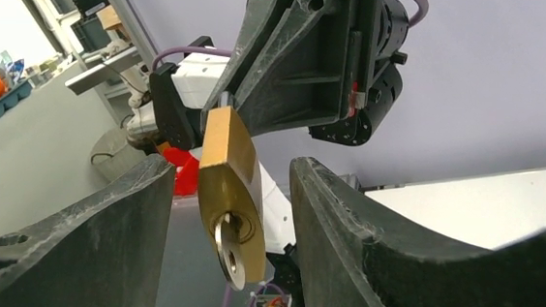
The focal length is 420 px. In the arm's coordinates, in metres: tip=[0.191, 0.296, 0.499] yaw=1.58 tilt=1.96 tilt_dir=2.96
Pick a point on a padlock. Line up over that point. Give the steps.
Padlock: pixel (226, 165)
Where the gripper would land: (230, 158)
Gap right in the picture ≈ 0.005 m
Gap up in the picture ≈ -0.024 m
Picture right, in the arm's axes = (cos(yaw), sin(yaw)) = (cos(1.58), sin(1.58)) = (-0.009, 1.000)
Picture up, in the arm's axes = (-sin(yaw), cos(yaw)) = (-1.000, -0.009)
Move = gap right × picture right + gap up × picture up = 0.005 × (-0.009, 1.000) + (-0.024) × (-1.000, -0.009) = (0.024, 0.005) m
Target = tip + move = (0.191, 0.296) + (0.024, 0.005) = (0.215, 0.301) m
Length of the move = √(0.024² + 0.005²) = 0.025 m
Already lined up (within 0.02 m)? 0.025 ≥ 0.02, so no
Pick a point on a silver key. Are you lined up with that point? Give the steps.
Silver key: pixel (228, 251)
Where the gripper would land: (230, 158)
Gap right in the picture ≈ -0.003 m
Gap up in the picture ≈ -0.034 m
Picture right, in the arm's axes = (cos(yaw), sin(yaw)) = (cos(1.58), sin(1.58)) = (-0.009, 1.000)
Picture up, in the arm's axes = (-sin(yaw), cos(yaw)) = (-1.000, -0.009)
Move = gap right × picture right + gap up × picture up = -0.003 × (-0.009, 1.000) + (-0.034) × (-1.000, -0.009) = (0.034, -0.003) m
Target = tip + move = (0.191, 0.296) + (0.034, -0.003) = (0.225, 0.293) m
Length of the move = √(0.034² + (-0.003)²) = 0.034 m
Lined up (within 0.02 m)? 0.034 ≥ 0.02, so no
